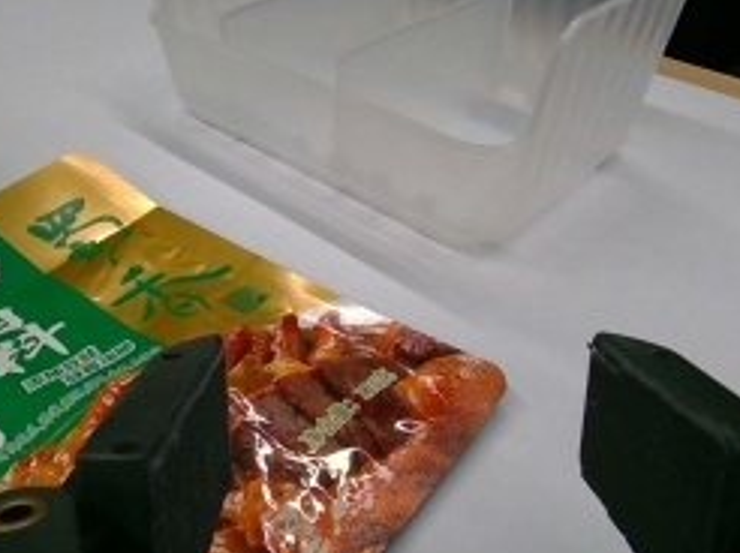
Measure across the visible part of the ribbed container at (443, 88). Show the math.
Real span ~ 22.3 cm
Edge pixels: (191, 111), (636, 111)
Apparent span = 636 - 191 = 445 px
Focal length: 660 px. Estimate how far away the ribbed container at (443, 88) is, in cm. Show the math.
Distance from the camera = focal length * real span / apparent span = 660 * 22.3 / 445 = 33.1 cm
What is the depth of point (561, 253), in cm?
27.0
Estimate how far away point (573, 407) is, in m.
0.21
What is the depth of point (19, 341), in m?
0.23
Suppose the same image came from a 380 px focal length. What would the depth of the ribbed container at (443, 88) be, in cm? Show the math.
Distance from the camera = focal length * real span / apparent span = 380 * 22.3 / 445 = 19.0 cm
